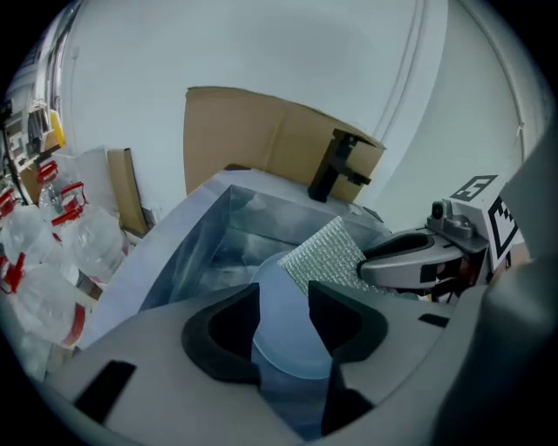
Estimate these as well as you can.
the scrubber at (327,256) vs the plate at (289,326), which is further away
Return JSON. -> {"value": "plate"}
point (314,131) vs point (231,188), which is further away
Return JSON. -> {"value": "point (314,131)"}
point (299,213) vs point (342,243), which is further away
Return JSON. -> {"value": "point (299,213)"}
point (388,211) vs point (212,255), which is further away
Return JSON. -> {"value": "point (388,211)"}
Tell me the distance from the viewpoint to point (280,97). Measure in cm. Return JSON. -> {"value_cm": 26.2}
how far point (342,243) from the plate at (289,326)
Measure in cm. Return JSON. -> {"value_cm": 18.4}
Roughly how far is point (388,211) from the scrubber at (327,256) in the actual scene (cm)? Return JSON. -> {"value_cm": 47.0}
